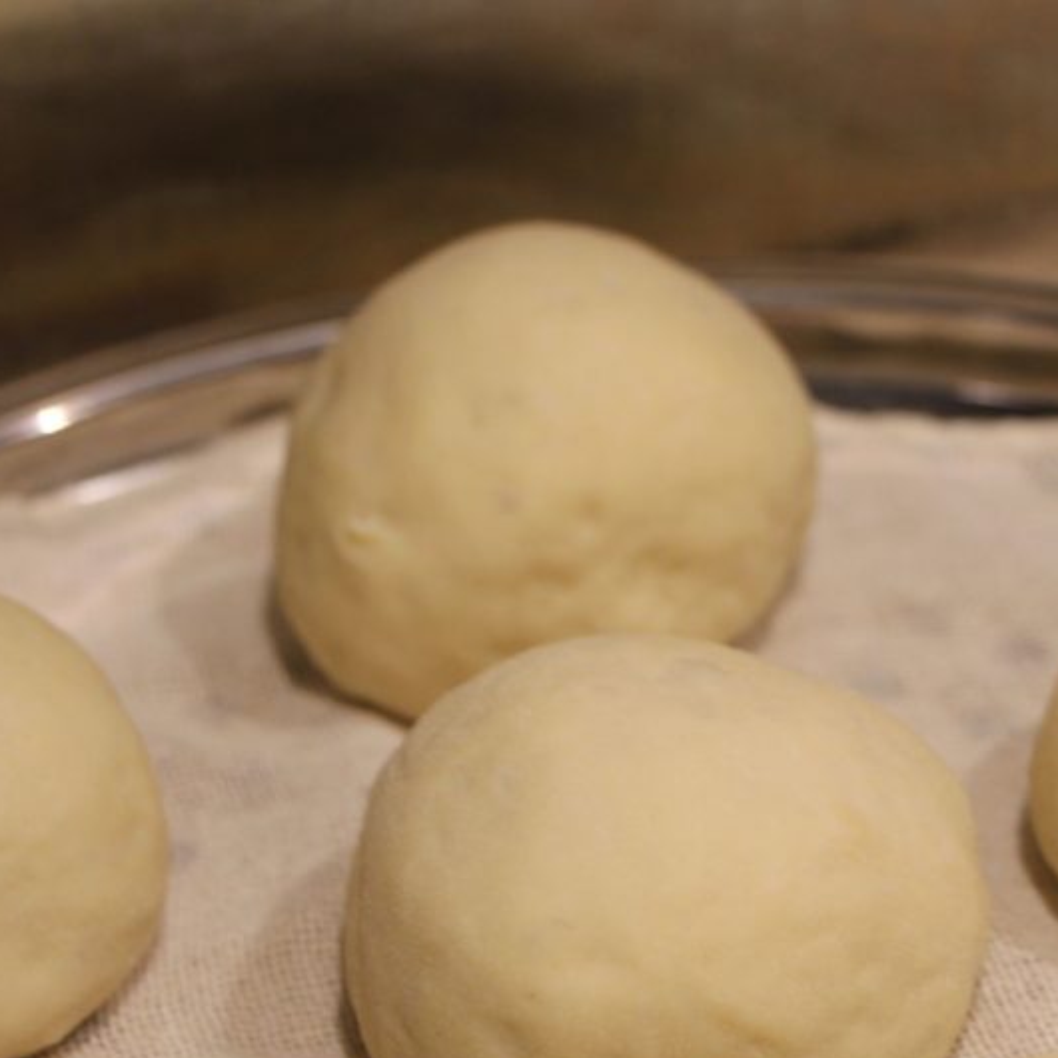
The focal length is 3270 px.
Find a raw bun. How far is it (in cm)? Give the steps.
Location: (663, 907)
Endpoints: (350, 913), (981, 907)
Size in the image = sqrt((981 - 350)^2 + (913 - 907)^2) = 631 px
True size: about 7.0 cm
Distance from the camera = focal length * true size / size in the image = 3270 * 7.0 / 631 = 36.3 cm
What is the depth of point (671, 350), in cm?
41.7
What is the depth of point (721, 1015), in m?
0.356
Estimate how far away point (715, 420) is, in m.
0.416
